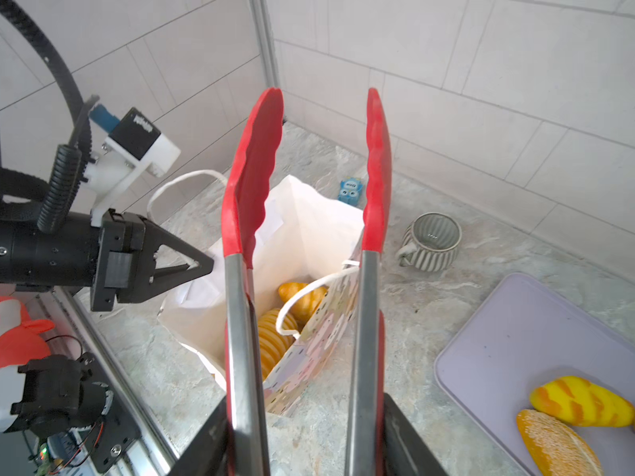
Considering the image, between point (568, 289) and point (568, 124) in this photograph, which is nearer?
point (568, 124)

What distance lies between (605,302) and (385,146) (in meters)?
0.624

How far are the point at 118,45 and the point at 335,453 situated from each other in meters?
0.771

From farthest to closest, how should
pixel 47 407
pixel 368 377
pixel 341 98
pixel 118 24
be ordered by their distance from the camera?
pixel 341 98
pixel 118 24
pixel 47 407
pixel 368 377

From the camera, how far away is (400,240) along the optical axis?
58.5 centimetres

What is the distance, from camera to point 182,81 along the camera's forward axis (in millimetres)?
624

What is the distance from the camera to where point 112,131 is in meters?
0.206

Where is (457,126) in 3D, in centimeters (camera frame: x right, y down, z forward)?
(27.7, -20.4, 56.2)

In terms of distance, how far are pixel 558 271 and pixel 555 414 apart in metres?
0.257

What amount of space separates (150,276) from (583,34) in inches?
23.43

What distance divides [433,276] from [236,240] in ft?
1.685

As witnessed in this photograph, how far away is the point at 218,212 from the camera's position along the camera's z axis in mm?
667

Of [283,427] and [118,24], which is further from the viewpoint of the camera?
[118,24]

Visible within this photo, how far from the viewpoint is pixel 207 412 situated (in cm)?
42.4

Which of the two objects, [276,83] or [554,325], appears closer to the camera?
[554,325]

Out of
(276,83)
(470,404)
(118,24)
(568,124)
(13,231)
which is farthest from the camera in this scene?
(276,83)

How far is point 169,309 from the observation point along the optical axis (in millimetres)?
268

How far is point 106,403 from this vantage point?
424 millimetres

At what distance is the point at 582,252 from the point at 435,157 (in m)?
0.329

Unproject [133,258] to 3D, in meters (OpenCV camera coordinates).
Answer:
(-0.150, 0.016, 0.210)

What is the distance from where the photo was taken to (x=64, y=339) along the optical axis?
50.3cm

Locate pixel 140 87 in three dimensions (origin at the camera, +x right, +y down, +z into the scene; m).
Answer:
(-0.375, -0.295, 0.567)

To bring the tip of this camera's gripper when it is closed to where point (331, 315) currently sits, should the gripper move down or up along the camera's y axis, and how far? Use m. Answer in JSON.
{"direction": "down", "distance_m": 0.025}

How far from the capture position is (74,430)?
0.406m

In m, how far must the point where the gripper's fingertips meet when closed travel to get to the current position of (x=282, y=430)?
0.394

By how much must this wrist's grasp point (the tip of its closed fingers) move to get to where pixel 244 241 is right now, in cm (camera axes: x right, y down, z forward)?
(-2.2, -5.5, 1.0)

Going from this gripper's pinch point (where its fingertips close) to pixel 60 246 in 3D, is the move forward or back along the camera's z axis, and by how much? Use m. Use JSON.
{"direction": "forward", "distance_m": 0.098}
